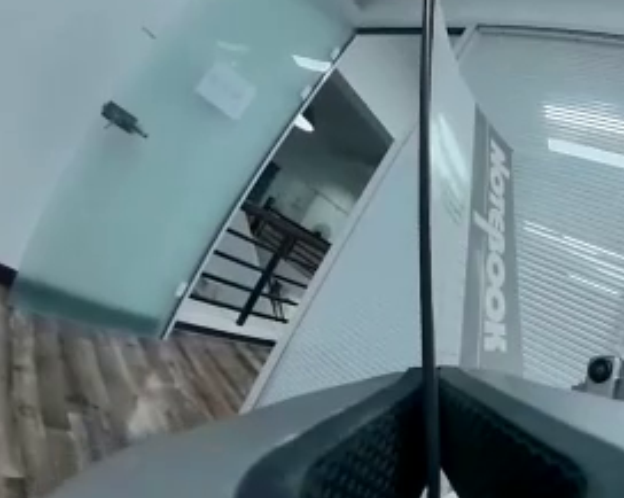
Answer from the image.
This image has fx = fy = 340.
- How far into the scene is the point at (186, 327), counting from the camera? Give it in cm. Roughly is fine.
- 238 centimetres.
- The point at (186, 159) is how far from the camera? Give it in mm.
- 1821 millimetres.
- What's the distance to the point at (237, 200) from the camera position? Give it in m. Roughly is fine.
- 2.09 metres.
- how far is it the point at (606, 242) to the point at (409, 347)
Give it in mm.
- 724 millimetres.
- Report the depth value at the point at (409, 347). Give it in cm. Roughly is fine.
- 113 centimetres.
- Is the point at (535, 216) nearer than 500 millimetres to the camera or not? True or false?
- False.
